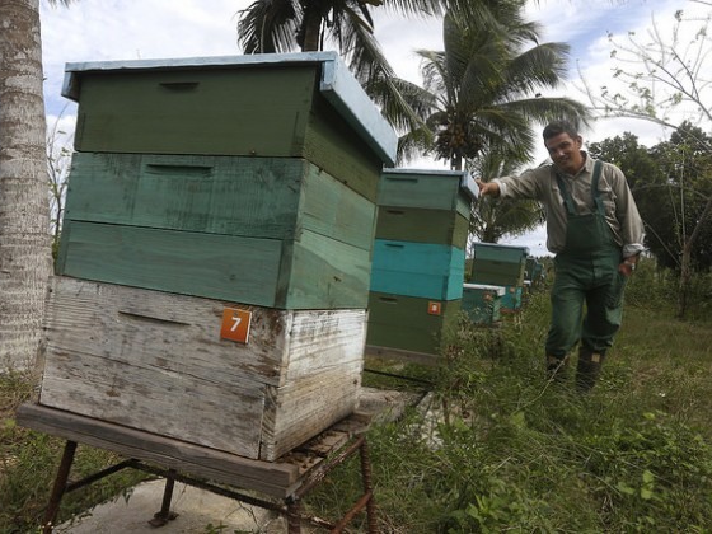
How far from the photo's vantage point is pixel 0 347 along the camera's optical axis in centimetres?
336

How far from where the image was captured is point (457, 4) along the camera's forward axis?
767 cm

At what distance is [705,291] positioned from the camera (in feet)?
41.2

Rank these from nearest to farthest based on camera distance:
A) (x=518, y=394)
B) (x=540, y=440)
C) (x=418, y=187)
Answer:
1. (x=540, y=440)
2. (x=518, y=394)
3. (x=418, y=187)

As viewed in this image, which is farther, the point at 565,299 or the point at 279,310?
the point at 565,299

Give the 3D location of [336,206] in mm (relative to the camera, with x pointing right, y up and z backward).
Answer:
(-57, 176, -1436)

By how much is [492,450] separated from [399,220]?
1.55 m

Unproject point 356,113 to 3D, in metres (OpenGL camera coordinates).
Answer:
(0.00, 0.43, -1.38)

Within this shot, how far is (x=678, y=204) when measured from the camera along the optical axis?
14.8 m

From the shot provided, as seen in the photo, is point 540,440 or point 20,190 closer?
point 540,440

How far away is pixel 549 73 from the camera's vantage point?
1428 cm

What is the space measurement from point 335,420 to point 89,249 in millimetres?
885

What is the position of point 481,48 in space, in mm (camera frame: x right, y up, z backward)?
(3375, 5872, -13275)

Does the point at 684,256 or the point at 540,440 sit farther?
the point at 684,256

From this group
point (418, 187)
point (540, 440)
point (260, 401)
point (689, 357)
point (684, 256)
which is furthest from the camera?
point (684, 256)

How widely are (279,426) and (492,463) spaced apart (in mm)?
1226

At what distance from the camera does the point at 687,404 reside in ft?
10.5

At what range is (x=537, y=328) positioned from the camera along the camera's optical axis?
4688mm

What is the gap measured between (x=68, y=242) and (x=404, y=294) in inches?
84.7

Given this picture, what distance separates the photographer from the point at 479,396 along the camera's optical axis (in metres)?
2.73

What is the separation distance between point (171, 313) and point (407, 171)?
221 centimetres

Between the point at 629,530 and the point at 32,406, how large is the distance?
205 cm

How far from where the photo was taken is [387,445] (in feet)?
7.52
